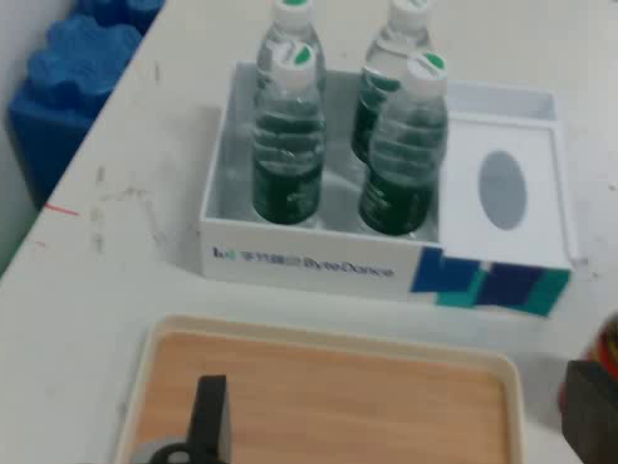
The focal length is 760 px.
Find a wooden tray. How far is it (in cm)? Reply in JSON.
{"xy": [329, 414], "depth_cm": 59.4}
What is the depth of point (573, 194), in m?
0.73
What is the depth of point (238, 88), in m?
0.71
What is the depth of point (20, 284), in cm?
65.8
